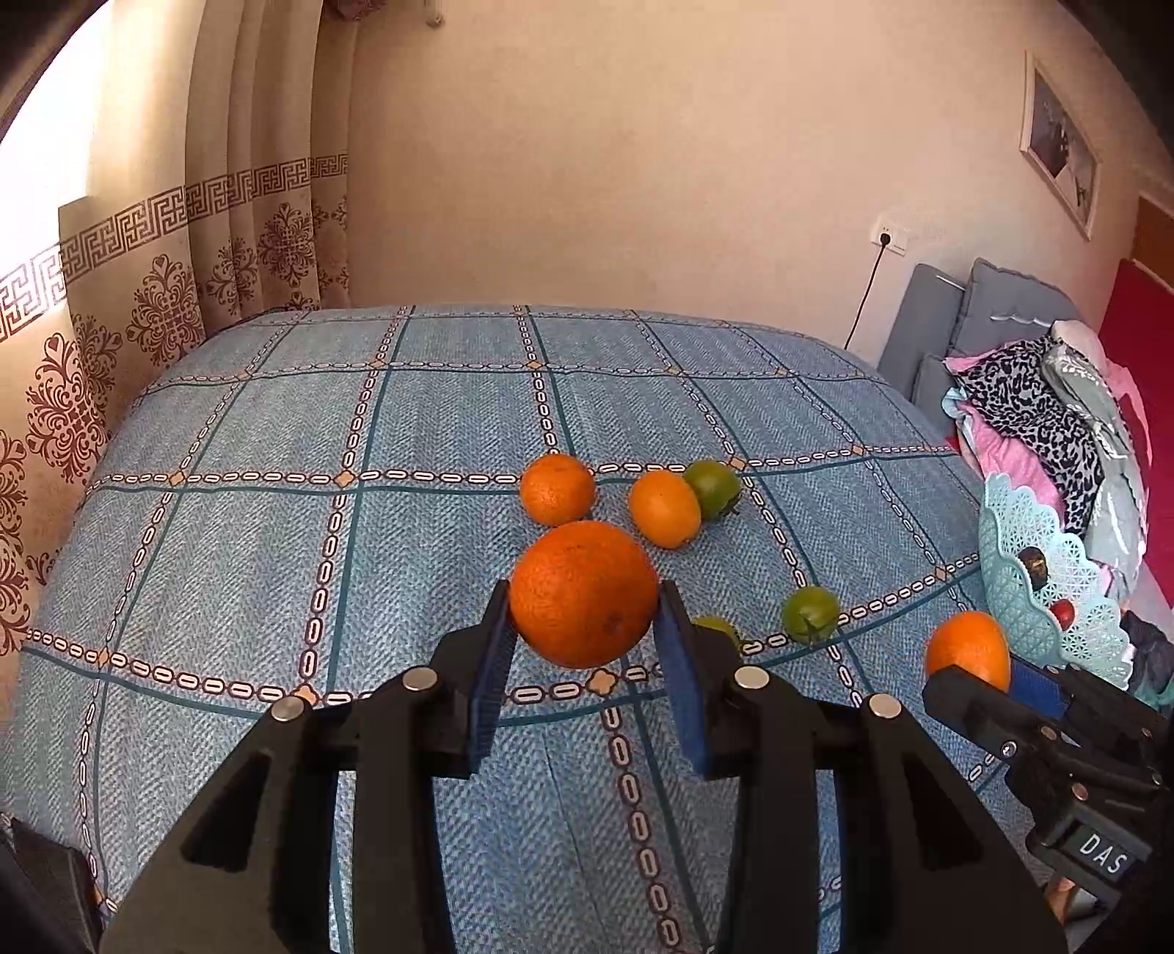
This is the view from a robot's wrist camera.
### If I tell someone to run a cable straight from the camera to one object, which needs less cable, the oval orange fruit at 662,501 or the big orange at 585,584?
the big orange

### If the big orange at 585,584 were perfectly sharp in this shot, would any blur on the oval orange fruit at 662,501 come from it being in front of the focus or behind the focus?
behind the focus

